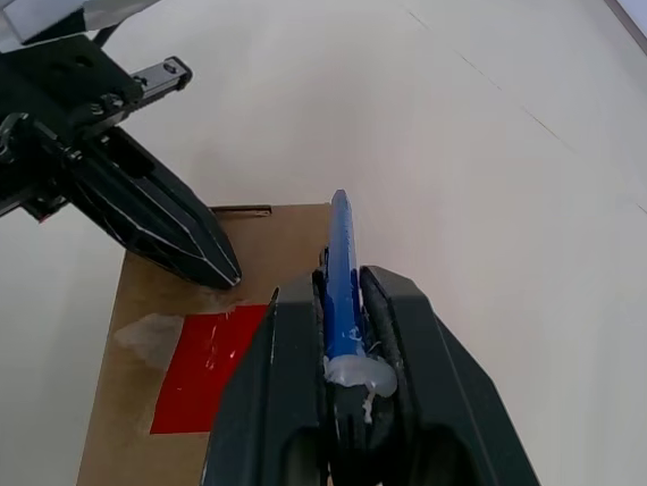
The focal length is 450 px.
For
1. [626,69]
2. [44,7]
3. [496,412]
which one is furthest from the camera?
[626,69]

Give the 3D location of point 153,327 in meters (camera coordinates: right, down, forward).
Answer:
(-0.059, 0.029, 0.154)

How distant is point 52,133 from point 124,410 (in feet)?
0.288

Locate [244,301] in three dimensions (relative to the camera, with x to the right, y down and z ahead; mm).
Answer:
(-28, 21, 158)

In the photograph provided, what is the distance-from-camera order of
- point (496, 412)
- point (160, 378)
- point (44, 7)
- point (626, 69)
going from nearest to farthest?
point (496, 412) → point (44, 7) → point (160, 378) → point (626, 69)

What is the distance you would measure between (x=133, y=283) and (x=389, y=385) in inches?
5.03

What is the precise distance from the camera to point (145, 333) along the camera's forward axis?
153mm

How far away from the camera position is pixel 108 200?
141 mm

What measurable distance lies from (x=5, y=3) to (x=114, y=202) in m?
0.057

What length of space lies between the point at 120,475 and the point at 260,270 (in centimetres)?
7.7

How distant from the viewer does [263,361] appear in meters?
0.065

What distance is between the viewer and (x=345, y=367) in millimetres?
63

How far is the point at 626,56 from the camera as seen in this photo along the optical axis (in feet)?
1.102

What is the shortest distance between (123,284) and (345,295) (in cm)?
11.4

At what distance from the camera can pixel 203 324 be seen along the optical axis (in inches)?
6.06

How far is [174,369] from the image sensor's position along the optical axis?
0.146 m

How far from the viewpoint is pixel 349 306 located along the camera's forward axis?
0.077 metres

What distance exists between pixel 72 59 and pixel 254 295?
0.313 feet

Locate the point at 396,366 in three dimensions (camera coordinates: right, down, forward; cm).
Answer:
(1.1, 1.8, 6.5)

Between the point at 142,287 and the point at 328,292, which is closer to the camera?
the point at 328,292

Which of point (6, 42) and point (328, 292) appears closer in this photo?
point (328, 292)

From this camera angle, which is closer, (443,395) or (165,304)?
(443,395)

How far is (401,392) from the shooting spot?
2.42 inches
